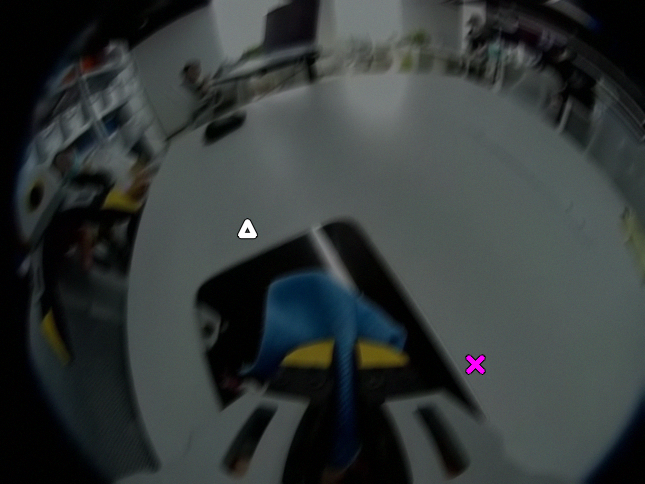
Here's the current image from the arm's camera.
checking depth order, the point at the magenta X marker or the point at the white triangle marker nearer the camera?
Pretty sure it's the point at the magenta X marker.

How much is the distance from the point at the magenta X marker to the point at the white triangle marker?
approx 9.0 inches

